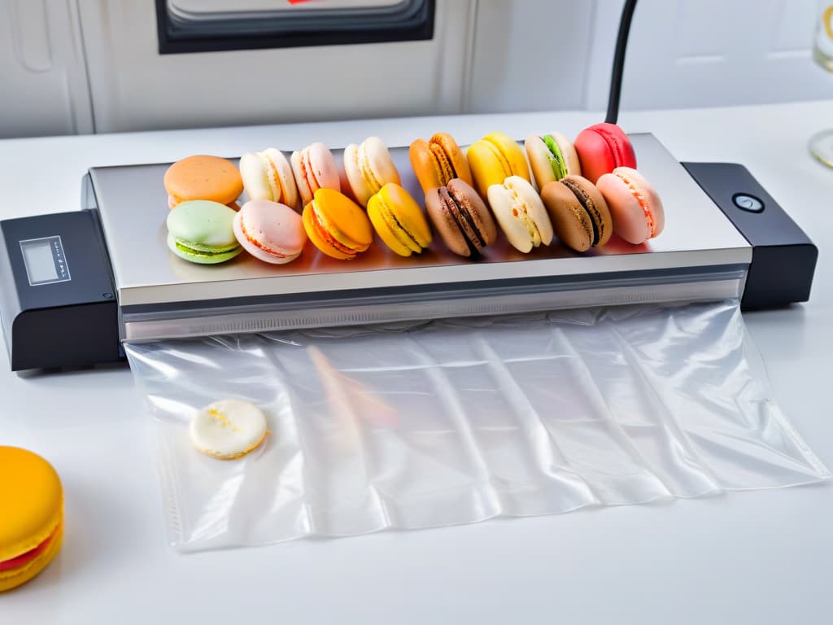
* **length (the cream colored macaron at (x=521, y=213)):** 4 cm
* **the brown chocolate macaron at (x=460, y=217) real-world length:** 4 cm
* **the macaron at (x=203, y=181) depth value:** 91 cm
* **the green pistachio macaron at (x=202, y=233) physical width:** 4 cm
